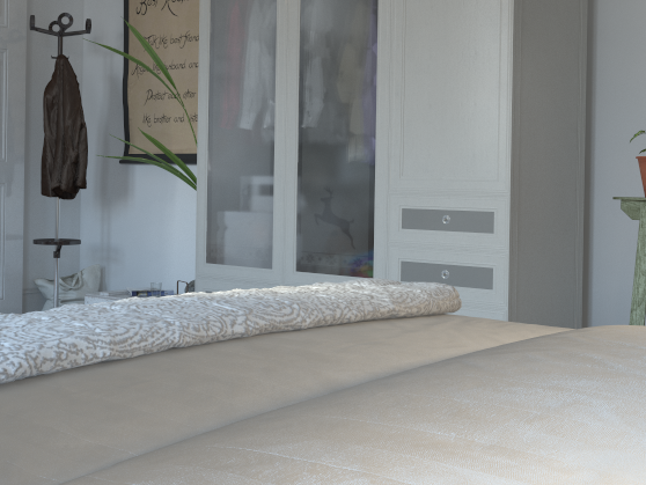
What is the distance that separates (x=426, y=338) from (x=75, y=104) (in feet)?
12.7

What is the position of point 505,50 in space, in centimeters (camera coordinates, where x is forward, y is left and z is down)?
(349, -61, -65)

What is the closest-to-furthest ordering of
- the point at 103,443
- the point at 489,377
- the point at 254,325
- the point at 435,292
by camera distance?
the point at 103,443 → the point at 489,377 → the point at 254,325 → the point at 435,292

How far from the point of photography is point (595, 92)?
13.4 feet

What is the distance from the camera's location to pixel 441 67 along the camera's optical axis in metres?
3.64

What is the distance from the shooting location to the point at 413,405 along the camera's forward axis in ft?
3.32

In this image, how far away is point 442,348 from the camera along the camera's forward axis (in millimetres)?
1653

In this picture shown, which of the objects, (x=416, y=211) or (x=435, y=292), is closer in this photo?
(x=435, y=292)

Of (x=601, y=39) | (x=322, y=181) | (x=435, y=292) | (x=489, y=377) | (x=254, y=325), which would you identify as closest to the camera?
(x=489, y=377)

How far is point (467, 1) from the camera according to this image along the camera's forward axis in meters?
3.57

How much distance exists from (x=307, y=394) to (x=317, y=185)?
5032 millimetres

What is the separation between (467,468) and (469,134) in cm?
282

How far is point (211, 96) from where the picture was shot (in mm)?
7219

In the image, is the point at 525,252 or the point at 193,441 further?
the point at 525,252

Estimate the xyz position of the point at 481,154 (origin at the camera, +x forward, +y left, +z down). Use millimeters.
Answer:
(3562, -536, -302)

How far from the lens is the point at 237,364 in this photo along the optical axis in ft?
4.67

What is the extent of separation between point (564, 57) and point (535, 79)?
257 mm

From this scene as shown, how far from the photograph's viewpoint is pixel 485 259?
3567 mm

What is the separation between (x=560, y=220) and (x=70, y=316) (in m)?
2.67

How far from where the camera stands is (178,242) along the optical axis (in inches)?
214

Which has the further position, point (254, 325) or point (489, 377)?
point (254, 325)

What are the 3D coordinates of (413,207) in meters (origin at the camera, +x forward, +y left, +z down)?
(3.72, -0.32, -0.13)

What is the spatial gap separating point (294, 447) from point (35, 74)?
16.6 ft
